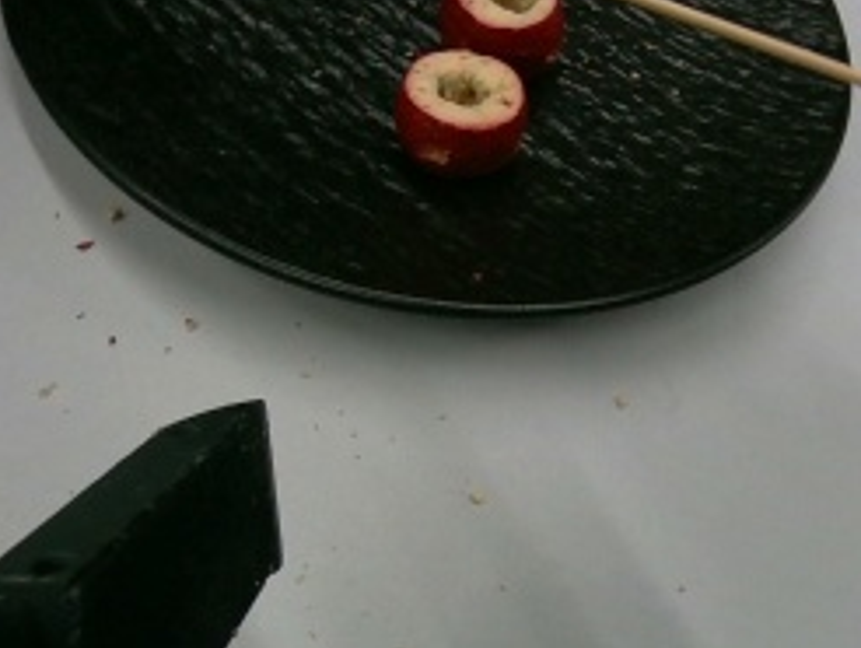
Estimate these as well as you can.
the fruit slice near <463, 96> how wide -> 2.8cm
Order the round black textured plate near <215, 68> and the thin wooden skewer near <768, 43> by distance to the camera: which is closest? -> The round black textured plate
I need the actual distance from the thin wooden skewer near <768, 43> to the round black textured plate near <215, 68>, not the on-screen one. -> 14.3cm
